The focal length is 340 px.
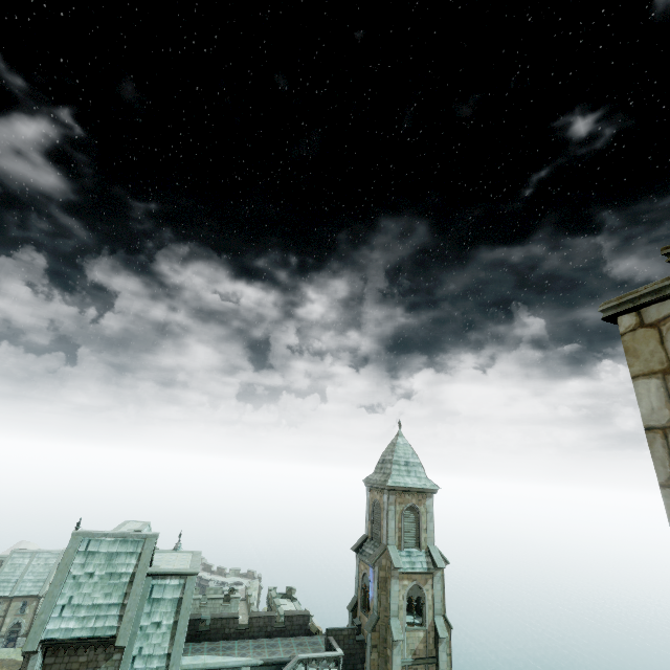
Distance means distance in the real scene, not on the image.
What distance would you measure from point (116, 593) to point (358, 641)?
19.7 meters

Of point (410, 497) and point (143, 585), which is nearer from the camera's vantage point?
point (143, 585)

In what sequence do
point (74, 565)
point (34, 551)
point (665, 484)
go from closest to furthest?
point (665, 484), point (74, 565), point (34, 551)

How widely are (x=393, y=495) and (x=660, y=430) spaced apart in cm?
3259

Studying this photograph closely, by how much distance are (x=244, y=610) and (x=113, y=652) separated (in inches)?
1717

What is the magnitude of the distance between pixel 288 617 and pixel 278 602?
56.1ft

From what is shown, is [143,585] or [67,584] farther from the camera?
[143,585]

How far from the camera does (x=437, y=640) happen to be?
27.4 meters

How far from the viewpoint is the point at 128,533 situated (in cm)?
2467

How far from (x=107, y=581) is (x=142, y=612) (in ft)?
10.8

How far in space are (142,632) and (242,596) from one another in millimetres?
47624

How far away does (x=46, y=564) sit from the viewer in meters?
64.3

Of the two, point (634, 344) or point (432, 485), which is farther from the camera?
point (432, 485)

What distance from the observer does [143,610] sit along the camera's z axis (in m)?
23.2

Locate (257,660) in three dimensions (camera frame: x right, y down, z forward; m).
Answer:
(-6.00, 25.00, 25.77)

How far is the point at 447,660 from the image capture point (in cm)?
2814

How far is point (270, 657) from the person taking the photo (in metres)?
26.4

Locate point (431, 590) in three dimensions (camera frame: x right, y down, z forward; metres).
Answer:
(8.35, 22.06, 28.88)

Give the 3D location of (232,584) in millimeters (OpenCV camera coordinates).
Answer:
(-20757, 50774, 68125)

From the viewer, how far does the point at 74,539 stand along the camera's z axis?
23531 millimetres

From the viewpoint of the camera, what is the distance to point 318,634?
3047cm

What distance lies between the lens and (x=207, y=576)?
70.1 metres

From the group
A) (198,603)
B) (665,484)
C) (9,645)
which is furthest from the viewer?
(9,645)
